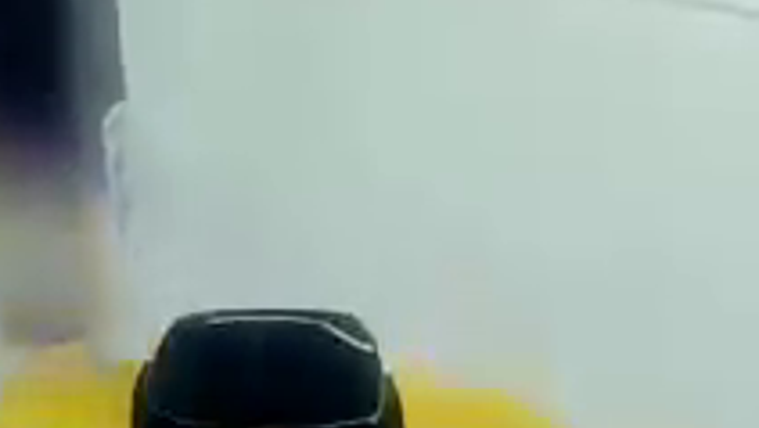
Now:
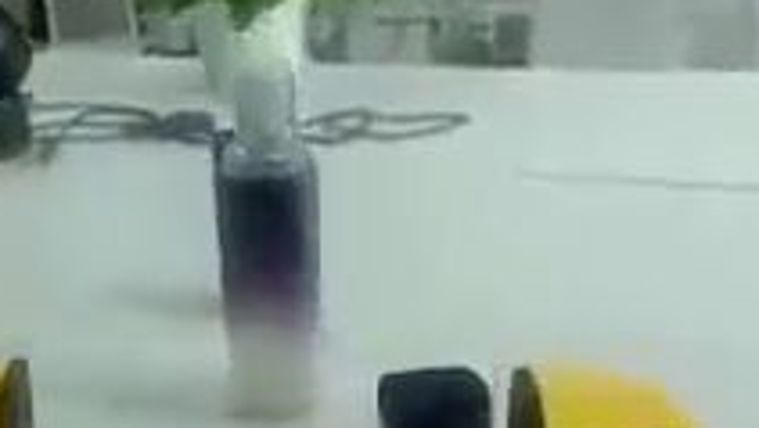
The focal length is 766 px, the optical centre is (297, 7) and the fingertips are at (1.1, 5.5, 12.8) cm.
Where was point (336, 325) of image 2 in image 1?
[225, 147]
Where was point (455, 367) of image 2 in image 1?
[318, 309]
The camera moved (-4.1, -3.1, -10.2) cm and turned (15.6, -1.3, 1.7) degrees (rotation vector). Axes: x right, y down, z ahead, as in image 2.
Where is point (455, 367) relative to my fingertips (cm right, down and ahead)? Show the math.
Same point in image 1: (318, 309)
Lens distortion: too large to triangulate
Estimated depth ≈ 19.1 cm
Right of the camera ≈ 4.3 cm
Down from the camera ≈ 9.9 cm
From the fingertips = (right, down, depth) − fingertips = (4.3, 9.9, 19.1) − (1.1, 5.5, 12.8) = (3.2, 4.4, 6.3) cm
Would closing now pinch that exact spot? no
